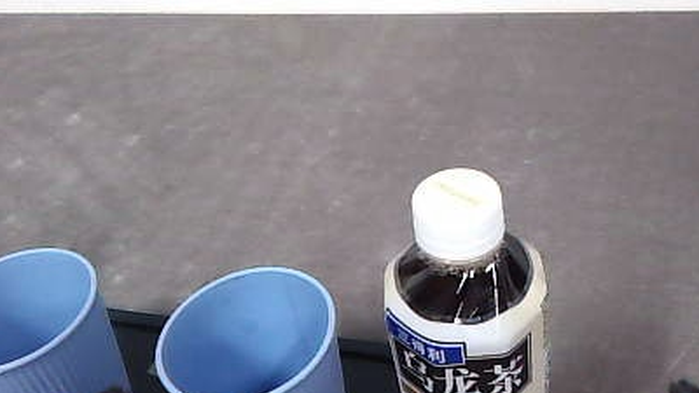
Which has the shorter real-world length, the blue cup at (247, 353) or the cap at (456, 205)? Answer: The cap
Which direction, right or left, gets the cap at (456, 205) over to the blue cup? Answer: Left
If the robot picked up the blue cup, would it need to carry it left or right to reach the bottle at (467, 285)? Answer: Right
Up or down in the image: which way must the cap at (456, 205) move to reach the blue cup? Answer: Down
